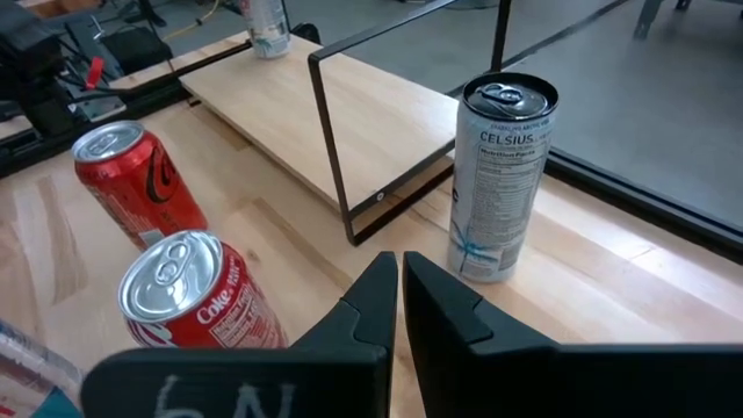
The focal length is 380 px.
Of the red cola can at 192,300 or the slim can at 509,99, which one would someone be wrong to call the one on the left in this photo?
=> The slim can
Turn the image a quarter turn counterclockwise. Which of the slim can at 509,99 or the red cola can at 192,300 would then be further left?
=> The slim can
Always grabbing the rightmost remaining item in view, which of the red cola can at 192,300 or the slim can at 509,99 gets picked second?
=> The red cola can
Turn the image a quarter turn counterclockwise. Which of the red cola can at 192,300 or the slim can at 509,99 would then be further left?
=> The slim can
